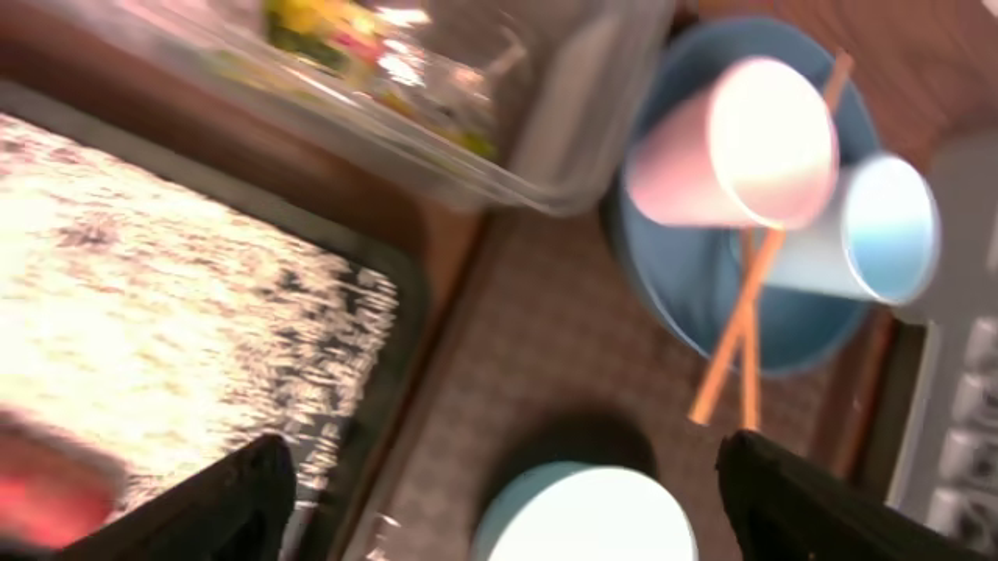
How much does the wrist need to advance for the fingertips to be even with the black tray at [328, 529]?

around 0.091 m

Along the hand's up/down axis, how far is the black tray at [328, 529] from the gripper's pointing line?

down by 0.137 m

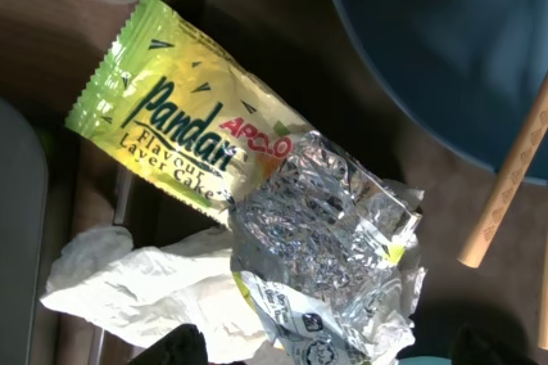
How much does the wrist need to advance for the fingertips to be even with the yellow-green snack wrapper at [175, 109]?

around 0.074 m

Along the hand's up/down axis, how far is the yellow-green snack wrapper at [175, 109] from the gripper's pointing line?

up by 0.036 m

